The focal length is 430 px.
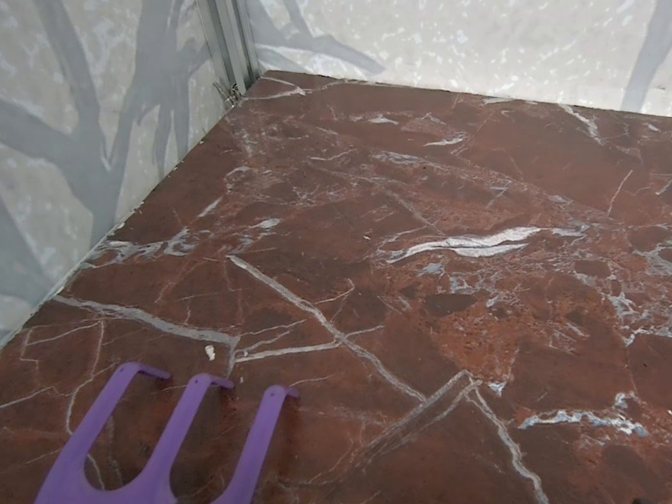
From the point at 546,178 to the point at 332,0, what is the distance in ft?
0.851

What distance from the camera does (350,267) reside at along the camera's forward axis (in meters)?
0.249

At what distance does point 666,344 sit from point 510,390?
88 mm

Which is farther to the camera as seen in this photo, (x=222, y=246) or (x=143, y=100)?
(x=143, y=100)

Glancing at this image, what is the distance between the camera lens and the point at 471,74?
0.413 meters

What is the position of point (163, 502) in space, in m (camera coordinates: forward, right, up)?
(0.155, -0.057, -0.080)

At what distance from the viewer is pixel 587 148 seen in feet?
1.021

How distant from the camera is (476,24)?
1.268ft

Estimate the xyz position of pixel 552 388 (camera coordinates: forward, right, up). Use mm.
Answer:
(181, 101, -59)

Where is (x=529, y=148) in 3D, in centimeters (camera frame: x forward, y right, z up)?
(31.8, 15.1, 7.5)

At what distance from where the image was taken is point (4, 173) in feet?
0.983

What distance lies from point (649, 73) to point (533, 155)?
0.164 meters

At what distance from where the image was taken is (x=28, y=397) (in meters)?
0.214

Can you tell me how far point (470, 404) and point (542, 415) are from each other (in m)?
0.032

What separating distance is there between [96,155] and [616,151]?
39.1cm

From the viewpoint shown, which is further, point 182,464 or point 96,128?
point 96,128

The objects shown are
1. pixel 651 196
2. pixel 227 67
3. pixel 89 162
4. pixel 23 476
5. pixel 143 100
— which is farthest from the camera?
pixel 227 67

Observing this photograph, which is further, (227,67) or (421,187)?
(227,67)

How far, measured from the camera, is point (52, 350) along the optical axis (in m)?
0.232

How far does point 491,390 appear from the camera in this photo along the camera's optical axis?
0.185 metres

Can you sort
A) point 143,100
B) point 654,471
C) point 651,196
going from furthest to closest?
point 143,100 → point 651,196 → point 654,471

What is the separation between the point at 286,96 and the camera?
401 millimetres

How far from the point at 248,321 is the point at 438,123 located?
0.223 meters
